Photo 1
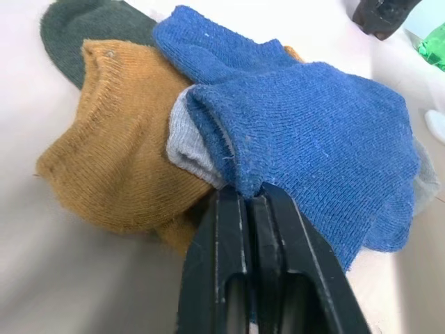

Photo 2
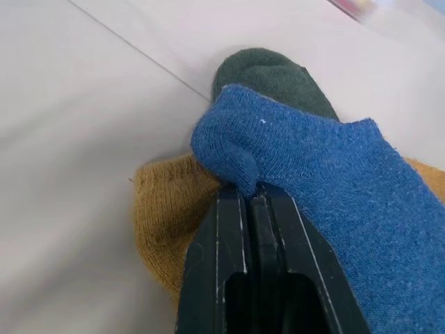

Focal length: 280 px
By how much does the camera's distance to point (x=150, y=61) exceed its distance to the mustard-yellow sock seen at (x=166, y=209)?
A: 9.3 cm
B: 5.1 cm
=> B: 5.1 cm
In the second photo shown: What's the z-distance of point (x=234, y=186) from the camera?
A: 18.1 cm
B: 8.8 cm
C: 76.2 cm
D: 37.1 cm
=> B: 8.8 cm
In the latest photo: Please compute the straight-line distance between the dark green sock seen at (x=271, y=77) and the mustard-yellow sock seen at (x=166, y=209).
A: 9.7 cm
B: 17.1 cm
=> A: 9.7 cm
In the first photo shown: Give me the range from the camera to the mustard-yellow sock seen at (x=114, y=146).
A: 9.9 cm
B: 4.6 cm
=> A: 9.9 cm
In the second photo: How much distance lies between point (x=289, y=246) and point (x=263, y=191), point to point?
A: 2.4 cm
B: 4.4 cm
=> A: 2.4 cm
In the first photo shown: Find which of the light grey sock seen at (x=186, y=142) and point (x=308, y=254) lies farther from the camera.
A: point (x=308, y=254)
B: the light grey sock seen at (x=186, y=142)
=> B: the light grey sock seen at (x=186, y=142)
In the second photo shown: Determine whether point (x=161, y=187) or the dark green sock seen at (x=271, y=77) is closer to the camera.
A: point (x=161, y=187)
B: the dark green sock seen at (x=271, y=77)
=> A: point (x=161, y=187)
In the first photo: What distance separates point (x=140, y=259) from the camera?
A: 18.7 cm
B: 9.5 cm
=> B: 9.5 cm
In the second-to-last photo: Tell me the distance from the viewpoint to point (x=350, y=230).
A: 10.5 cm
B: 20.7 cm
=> A: 10.5 cm
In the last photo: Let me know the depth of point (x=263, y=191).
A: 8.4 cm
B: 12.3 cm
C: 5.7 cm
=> A: 8.4 cm
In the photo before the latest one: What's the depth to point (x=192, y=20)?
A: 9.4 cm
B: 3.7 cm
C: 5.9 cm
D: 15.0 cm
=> D: 15.0 cm
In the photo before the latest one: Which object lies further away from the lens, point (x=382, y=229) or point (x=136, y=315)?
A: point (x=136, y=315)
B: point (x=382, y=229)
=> B: point (x=382, y=229)
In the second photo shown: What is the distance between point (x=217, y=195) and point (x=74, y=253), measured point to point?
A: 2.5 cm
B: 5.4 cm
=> B: 5.4 cm
